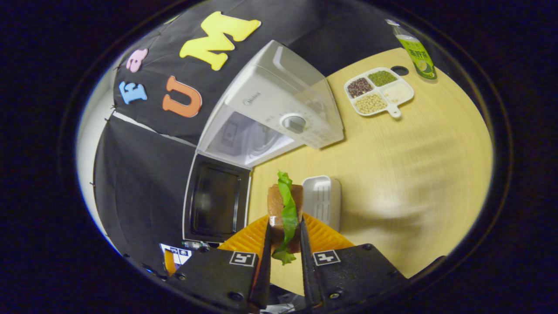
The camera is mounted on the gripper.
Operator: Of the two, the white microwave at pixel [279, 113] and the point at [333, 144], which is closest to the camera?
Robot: white microwave at pixel [279, 113]
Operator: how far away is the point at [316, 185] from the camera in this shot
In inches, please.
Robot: 11.7
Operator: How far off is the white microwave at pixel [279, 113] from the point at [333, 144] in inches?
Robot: 6.7
